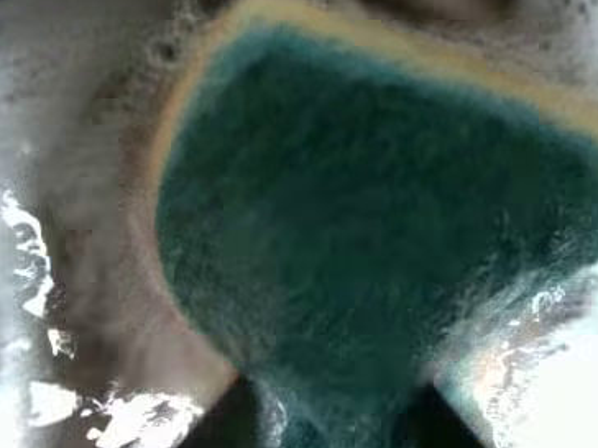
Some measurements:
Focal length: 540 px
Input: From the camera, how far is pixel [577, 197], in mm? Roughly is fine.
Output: 86 millimetres.
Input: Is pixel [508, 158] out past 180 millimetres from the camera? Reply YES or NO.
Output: NO.
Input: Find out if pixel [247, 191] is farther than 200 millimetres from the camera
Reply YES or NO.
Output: NO.
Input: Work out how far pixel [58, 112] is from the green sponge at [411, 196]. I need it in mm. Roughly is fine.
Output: 54 millimetres.
